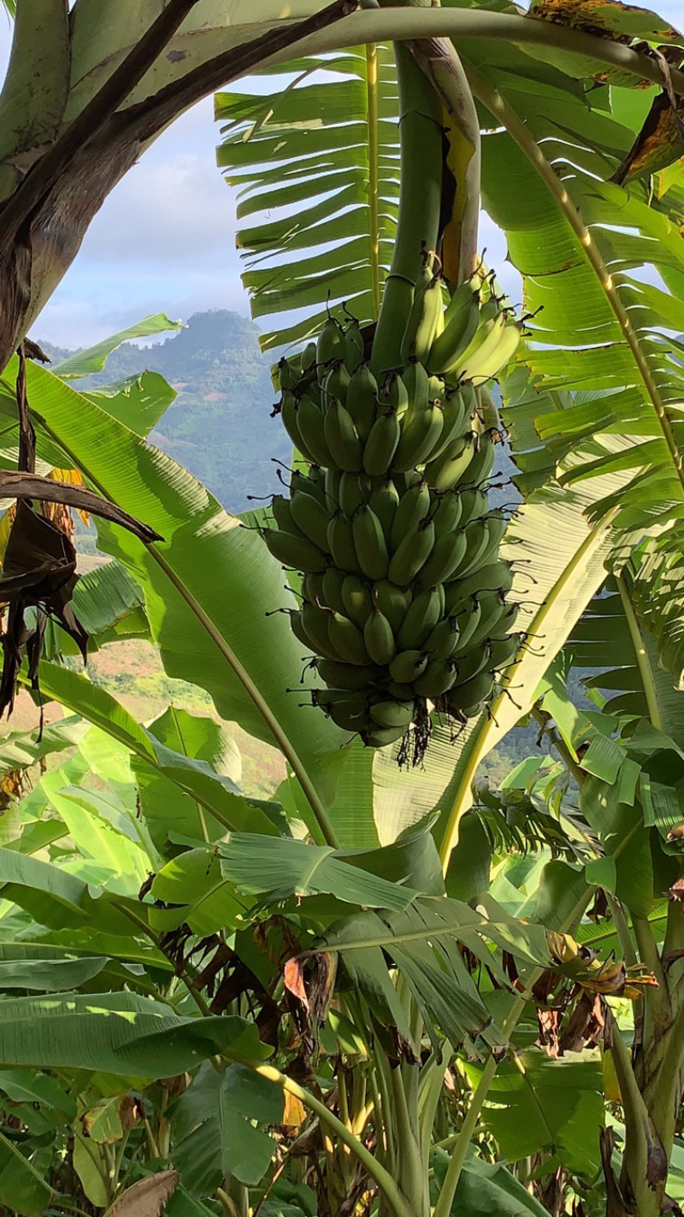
At its longest, the banana bunch located at (398, 522) measures roughly 0.73 m.
For the green banana located at (456, 329), the width is 0.05 m.
Edge to edge, the banana bunch located at (398, 522) spans 0.36 m.
Measured across, the banana stem located at (410, 203) comes to 0.05 m.
The straight-line distance between the green banana located at (456, 329) and the banana bunch located at (398, 522) is 0.30 m.
The distance from the camera to the green banana located at (456, 329) is 1.65 m.
